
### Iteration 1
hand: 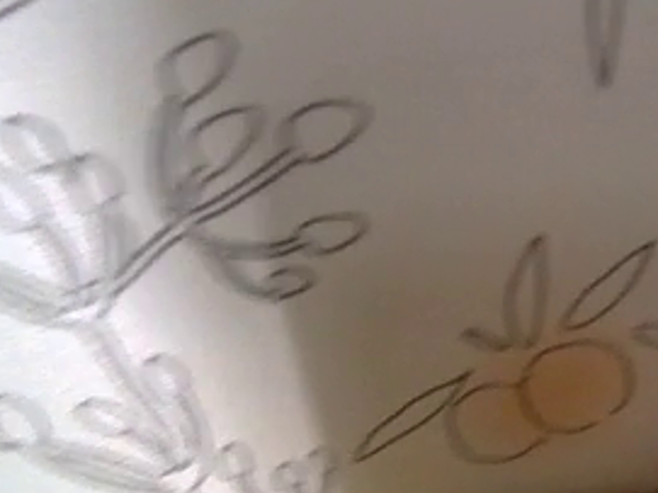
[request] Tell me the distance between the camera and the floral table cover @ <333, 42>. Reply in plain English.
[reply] Close to 6.6 cm.
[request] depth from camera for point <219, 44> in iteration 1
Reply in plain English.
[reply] Close to 6.6 cm.

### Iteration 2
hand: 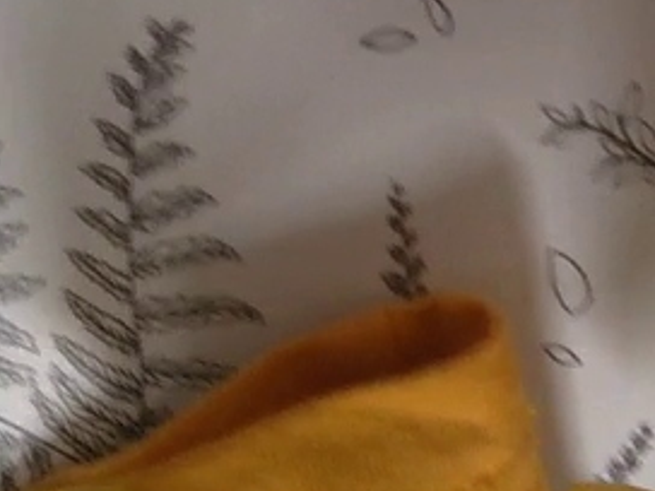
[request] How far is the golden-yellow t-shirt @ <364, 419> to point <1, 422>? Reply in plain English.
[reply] Approximately 4.4 cm.
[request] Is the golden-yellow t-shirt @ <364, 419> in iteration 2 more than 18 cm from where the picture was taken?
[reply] nope

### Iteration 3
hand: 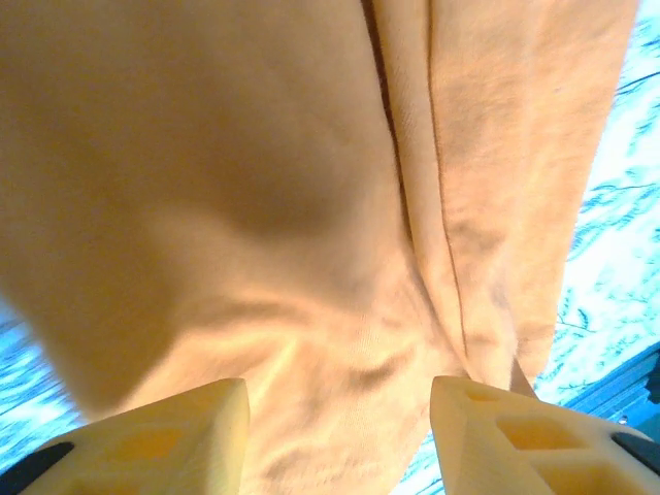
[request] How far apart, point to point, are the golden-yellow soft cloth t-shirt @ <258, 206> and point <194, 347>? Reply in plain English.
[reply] My estimate is 4.2 cm.
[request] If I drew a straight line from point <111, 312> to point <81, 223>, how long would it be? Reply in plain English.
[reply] It's about 2.4 cm.

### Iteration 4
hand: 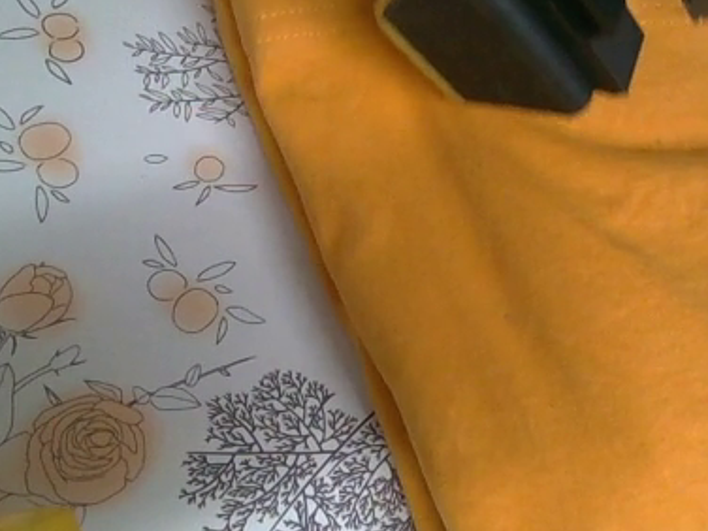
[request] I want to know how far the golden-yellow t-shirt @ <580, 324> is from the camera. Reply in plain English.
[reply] Somewhere near 18.9 cm.
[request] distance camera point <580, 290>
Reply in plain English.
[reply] It's about 19.2 cm away.

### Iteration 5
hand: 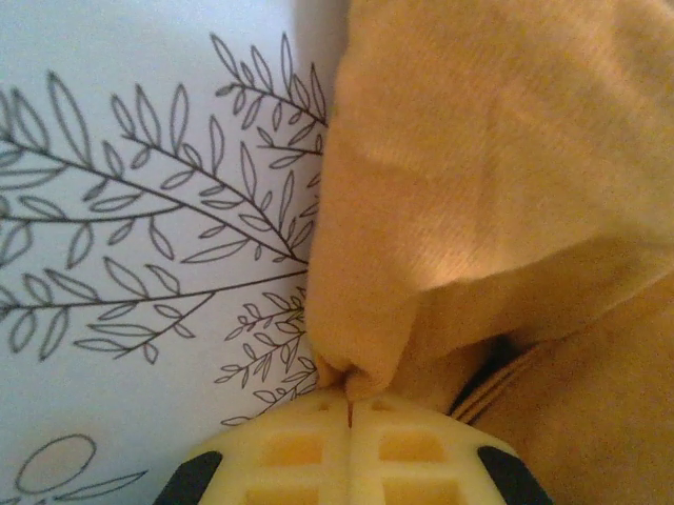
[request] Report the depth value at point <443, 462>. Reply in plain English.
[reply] Its depth is about 6.2 cm.
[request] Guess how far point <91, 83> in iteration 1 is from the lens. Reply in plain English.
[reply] I'd say 6.8 cm.
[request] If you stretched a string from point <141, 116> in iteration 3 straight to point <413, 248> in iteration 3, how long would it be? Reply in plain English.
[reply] Close to 7.9 cm.
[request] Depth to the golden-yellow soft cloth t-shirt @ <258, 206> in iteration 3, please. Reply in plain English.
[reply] Roughly 9.7 cm from the viewpoint.
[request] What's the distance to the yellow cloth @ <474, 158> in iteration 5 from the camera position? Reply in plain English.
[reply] Estimated at 5.7 cm.
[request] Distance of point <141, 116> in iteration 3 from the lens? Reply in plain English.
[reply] It's 8.1 cm away.
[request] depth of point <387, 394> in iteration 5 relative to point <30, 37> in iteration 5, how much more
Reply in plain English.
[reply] by 4.9 cm
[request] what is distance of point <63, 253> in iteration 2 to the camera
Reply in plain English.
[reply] Close to 10.2 cm.
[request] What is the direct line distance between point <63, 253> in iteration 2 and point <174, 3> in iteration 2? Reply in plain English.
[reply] Just about 3.0 cm.
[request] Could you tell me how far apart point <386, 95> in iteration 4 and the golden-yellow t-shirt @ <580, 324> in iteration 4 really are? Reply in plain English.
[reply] I get 8.6 cm.
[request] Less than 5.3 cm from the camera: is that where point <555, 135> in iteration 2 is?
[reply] nope
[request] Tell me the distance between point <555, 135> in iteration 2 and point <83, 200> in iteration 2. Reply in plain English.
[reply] Roughly 5.0 cm.
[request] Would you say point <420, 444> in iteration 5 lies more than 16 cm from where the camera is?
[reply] nope
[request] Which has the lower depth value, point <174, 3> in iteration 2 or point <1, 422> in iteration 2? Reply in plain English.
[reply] That would be point <174, 3> in iteration 2.
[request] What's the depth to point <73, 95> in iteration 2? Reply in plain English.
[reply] Looks like 9.4 cm.
